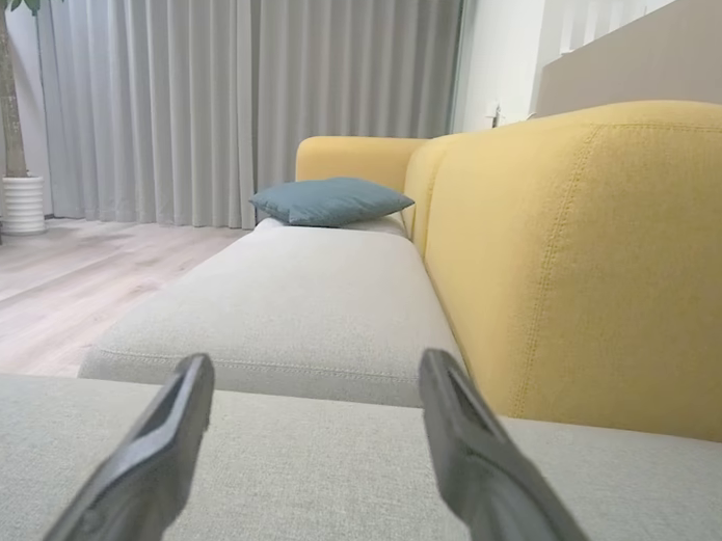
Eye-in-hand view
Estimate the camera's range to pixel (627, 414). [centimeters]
about 59.1cm

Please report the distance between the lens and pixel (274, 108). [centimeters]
about 372.8cm

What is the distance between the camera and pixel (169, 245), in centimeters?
about 306.8cm

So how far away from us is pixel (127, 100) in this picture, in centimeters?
about 372.1cm

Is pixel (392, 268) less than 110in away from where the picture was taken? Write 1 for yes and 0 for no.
1

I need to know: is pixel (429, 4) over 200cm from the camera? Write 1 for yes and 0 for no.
1

